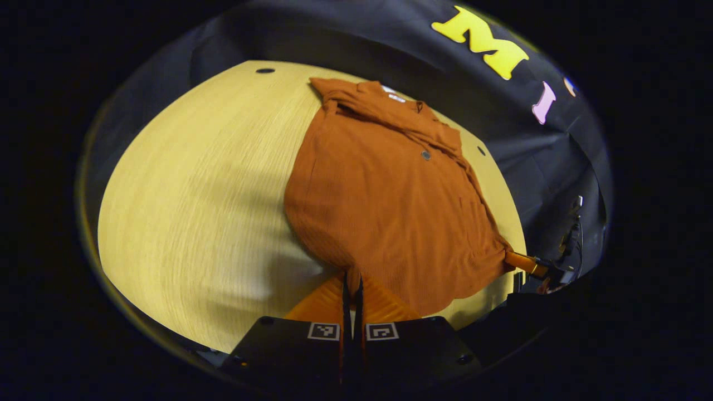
I'd like the distance from the camera to point x=328, y=199. Reply in plain English.
Maybe 20.9 centimeters.
Let me know how far beyond point x=290, y=185 point x=265, y=95 sits along the viewing direction. Reply in plain English.
Around 5.8 centimeters, I think.
Find the depth of point x=425, y=231. Reply in plain English.
Roughly 24.9 centimeters.
Tell me the distance between the camera and point x=409, y=154. Reply in plain English.
31.5 centimeters.
Length of the straight line joining point x=409, y=154 and point x=388, y=217? Reply in plain English.
16.2 centimeters or so.
